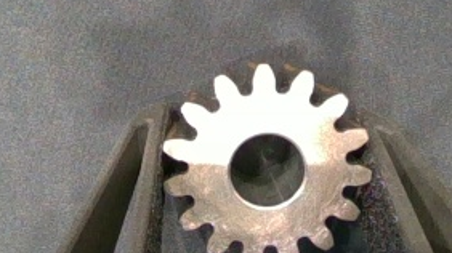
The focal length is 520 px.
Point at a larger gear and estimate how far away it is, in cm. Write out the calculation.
Position in the image: (270, 117)
Edge pixels: (259, 66), (273, 247)
Span in the image = √((273 - 259)² + (247 - 66)²) = 182 px
Real span ≈ 3.9 cm
Depth = focal length × real span / span in the image = 520 × 3.9 / 182 = 11.1 cm
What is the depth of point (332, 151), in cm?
10.9
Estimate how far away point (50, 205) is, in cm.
12.8
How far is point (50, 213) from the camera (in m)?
0.129
